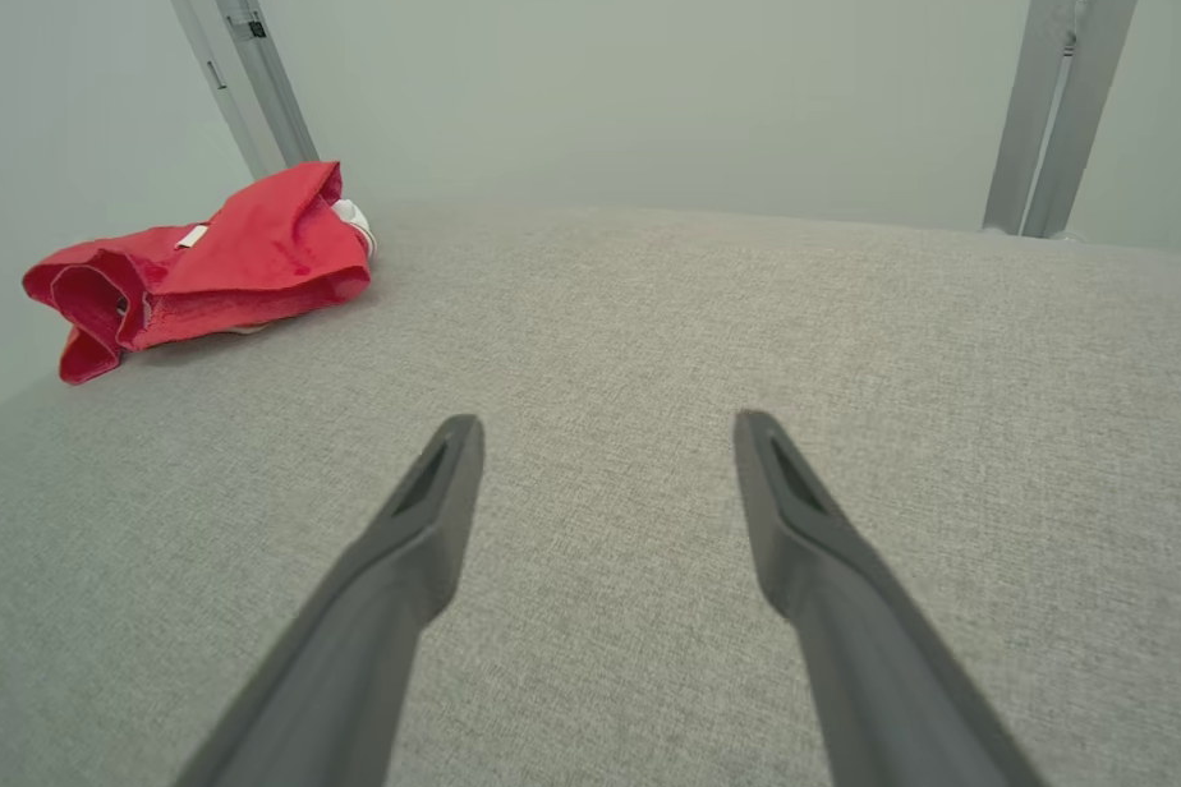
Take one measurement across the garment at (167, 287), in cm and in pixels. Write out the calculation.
Actual span ≈ 18.3 cm
Opposite edges: (71, 322), (347, 224)
Span in pixels = √((347 - 71)² + (322 - 224)²) = 293 px
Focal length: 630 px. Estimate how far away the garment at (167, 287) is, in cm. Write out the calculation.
Distance from the camera = focal length · actual span / span in pixels = 630 · 18.3 / 293 = 39.3 cm
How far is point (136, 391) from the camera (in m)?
0.371
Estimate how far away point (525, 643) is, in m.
0.204
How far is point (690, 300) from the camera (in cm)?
34.2
